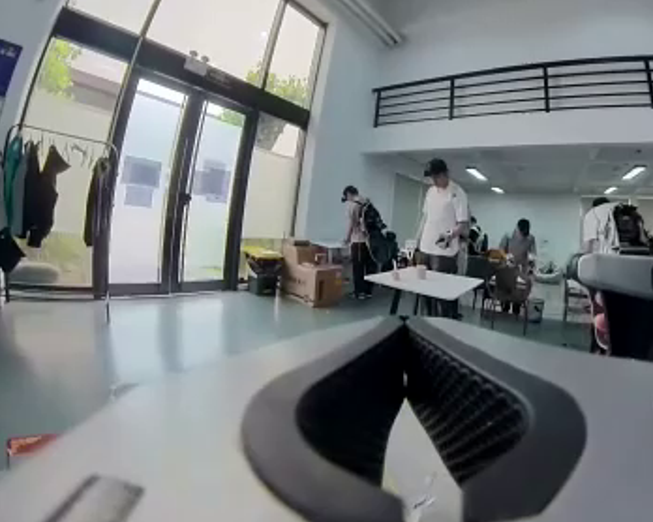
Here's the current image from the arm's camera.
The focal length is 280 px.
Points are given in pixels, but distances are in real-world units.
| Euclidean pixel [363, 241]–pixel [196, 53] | 3.19 m. |
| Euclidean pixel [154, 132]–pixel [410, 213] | 5.25 m. |
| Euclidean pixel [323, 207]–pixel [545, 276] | 5.51 m. |
